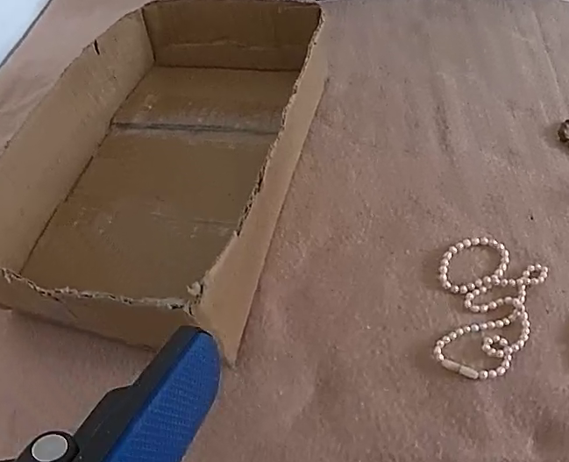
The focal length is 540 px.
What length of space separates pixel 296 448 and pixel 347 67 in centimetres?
29.8

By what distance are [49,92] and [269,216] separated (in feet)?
0.604

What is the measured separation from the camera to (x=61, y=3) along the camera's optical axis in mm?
571

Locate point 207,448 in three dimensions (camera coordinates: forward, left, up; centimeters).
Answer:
(24.3, 4.1, -10.2)

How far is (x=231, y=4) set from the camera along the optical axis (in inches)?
15.40

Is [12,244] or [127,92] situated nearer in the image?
[12,244]

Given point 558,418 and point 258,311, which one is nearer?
point 558,418

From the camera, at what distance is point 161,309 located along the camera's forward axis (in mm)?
220

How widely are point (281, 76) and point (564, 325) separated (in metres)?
0.277

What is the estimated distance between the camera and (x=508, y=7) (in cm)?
46.0

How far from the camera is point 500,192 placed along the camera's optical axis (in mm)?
310

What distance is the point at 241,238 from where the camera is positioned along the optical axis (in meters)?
0.238

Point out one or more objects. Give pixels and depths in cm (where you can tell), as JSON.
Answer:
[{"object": "pearl necklace", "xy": [481, 302]}, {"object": "empty cardboard box", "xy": [153, 171], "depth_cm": 35.9}]

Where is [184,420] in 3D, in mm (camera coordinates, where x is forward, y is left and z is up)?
(103, 22, -37)

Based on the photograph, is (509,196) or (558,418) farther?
(509,196)

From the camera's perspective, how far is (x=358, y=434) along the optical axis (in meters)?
0.235

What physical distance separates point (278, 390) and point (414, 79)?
0.260 m

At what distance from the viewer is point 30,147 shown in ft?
1.069
